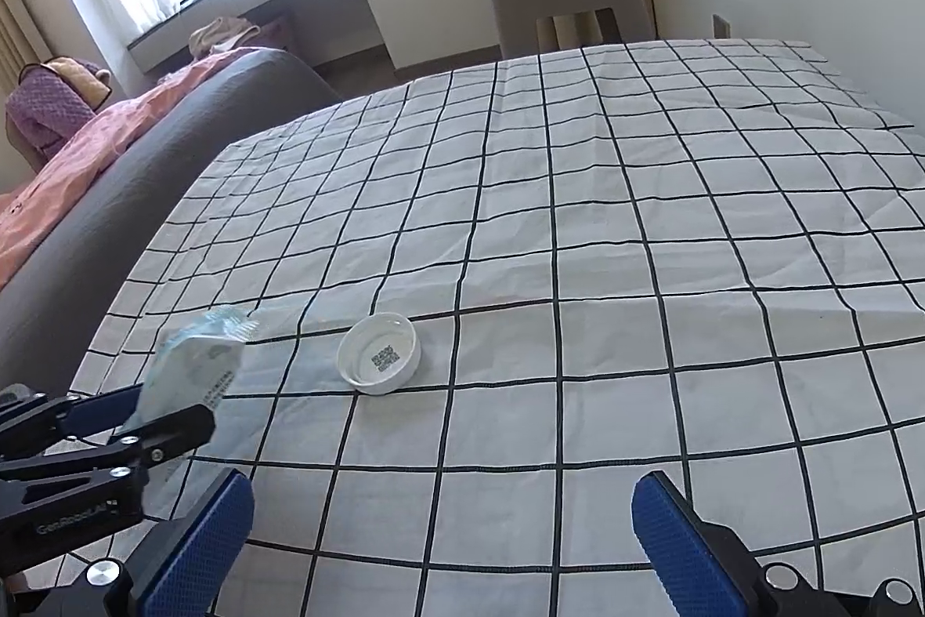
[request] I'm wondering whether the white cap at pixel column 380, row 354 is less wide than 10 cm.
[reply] Yep
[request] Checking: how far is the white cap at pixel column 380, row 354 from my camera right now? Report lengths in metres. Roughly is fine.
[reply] 0.23
